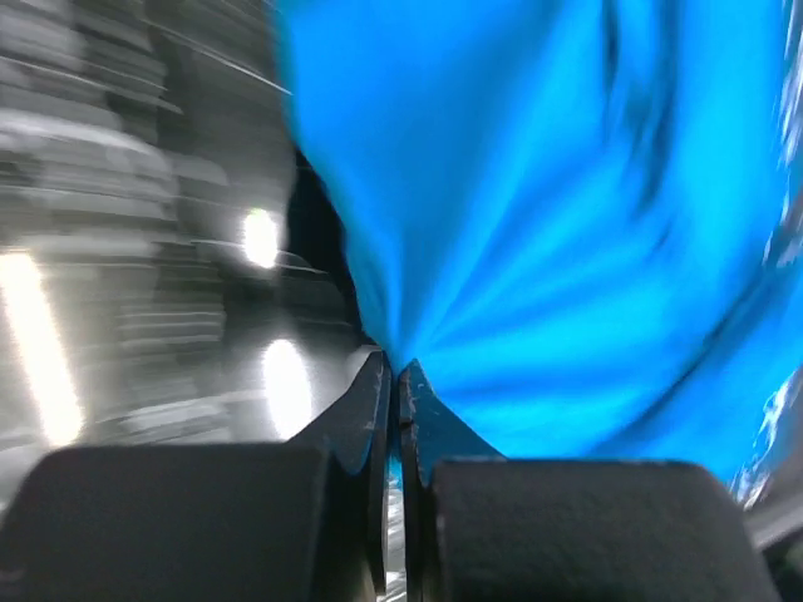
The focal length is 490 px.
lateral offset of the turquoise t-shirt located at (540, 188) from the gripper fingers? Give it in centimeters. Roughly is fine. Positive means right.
+6
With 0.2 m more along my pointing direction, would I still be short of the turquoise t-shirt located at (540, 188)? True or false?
false
